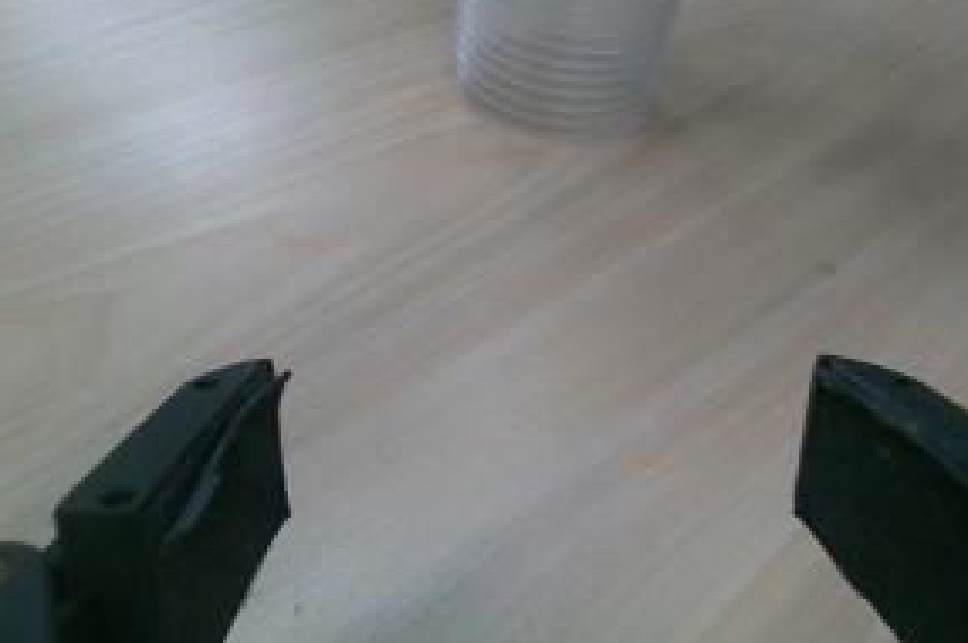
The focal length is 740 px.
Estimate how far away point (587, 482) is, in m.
0.17
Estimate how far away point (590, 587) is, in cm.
15.0
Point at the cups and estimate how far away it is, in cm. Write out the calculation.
Pixel: (573, 35)
Opposite edges: (455, 43), (661, 43)
Apparent size = 661 − 455 = 206 px
Real size ≈ 6.6 cm
Distance = focal length × real size / apparent size = 740 × 6.6 / 206 = 23.7 cm
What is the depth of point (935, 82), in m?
0.30
